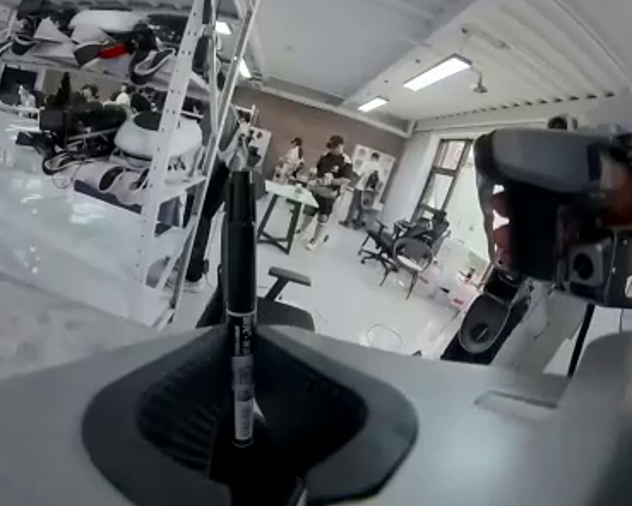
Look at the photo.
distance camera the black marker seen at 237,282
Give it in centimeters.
The black marker seen at 237,282 lies at roughly 9.9 centimeters from the camera.
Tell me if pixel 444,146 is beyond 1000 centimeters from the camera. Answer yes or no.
No
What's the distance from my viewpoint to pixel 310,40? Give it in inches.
The distance from the camera to pixel 310,40 is 119.3 inches.
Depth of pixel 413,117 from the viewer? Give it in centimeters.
The depth of pixel 413,117 is 530.2 centimeters.
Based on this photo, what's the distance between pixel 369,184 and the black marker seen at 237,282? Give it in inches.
The distance separating pixel 369,184 and the black marker seen at 237,282 is roughly 233.7 inches.
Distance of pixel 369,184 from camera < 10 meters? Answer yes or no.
Yes
